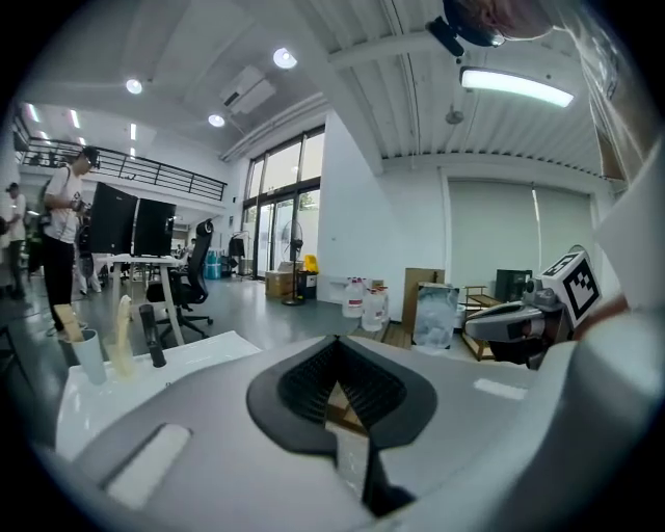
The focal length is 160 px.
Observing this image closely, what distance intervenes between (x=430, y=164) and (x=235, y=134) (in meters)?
5.981

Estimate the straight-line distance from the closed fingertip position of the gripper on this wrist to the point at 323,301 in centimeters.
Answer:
259.3

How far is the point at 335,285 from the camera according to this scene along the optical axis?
8.452 feet

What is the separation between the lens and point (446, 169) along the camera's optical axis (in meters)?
1.875

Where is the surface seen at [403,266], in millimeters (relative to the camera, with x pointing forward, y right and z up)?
(2235, 1010, -32)

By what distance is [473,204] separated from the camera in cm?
183.3

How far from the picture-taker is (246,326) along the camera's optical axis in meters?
1.443

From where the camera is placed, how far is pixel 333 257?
273.8 cm

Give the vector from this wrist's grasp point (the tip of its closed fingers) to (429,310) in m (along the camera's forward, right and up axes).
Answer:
(1.514, 1.077, -0.480)

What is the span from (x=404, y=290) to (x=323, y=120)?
4274mm

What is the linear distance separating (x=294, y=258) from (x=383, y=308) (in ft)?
5.271

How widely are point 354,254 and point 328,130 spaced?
2736 mm

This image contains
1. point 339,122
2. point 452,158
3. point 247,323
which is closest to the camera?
point 247,323

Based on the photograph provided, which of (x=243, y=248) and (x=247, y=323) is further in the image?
(x=243, y=248)

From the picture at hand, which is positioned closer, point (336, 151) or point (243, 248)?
point (336, 151)

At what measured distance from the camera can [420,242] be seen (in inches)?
83.70

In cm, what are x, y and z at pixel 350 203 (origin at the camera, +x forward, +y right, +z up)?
(257.9, 24.9, 105.6)

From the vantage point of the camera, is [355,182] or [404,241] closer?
[404,241]

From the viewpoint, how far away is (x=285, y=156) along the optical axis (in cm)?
372.4

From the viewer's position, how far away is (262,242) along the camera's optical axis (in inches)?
155.92

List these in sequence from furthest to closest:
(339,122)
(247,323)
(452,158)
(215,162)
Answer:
(215,162), (339,122), (452,158), (247,323)

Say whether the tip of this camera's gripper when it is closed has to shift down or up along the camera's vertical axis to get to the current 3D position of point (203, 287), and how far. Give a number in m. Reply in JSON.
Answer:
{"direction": "down", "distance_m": 0.146}

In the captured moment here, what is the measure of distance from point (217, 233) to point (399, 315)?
18.165 ft

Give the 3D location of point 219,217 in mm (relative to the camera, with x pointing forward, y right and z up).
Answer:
(4404, -3881, 1562)

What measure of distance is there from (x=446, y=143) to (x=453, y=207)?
0.948 meters

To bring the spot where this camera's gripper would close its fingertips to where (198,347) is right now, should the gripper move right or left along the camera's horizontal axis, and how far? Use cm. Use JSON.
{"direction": "left", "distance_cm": 44.1}

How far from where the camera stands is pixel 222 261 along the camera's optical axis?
3.953 m
